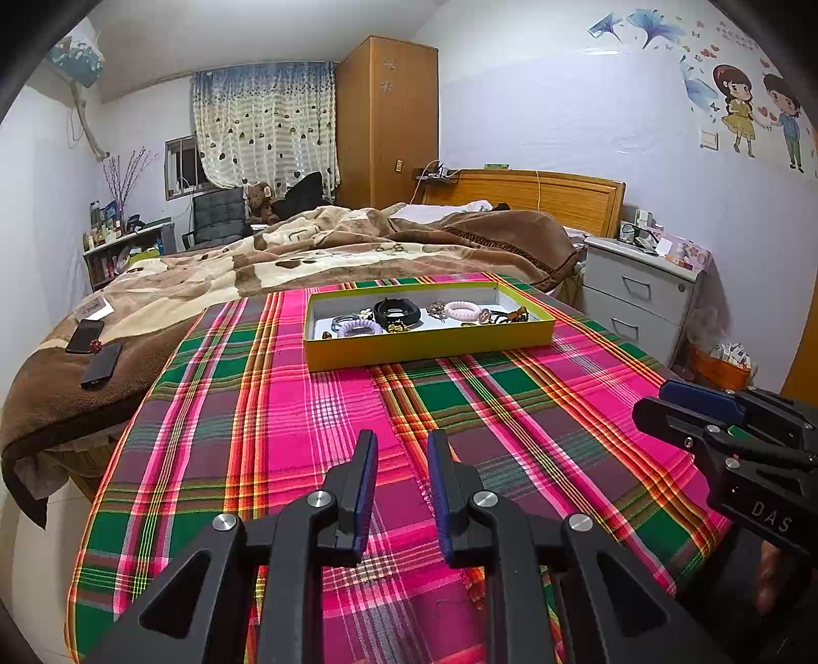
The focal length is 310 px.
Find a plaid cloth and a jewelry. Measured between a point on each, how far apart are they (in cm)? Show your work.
Plaid cloth: pixel (236, 429), depth ~ 22.2 cm
Jewelry: pixel (353, 326), depth ~ 36.7 cm
Offset across the image ~ 12.0 cm
Depth offset = 36.7 - 22.2 = 14.5 cm
Distance = sqrt(offset across the image**2 + depth offset**2) = sqrt(12.0**2 + 14.5**2) = 18.8 cm
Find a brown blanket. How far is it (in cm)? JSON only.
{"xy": [325, 245], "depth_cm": 115.3}
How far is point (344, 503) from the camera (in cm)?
7.7
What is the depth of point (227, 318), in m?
0.422
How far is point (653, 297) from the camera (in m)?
0.721
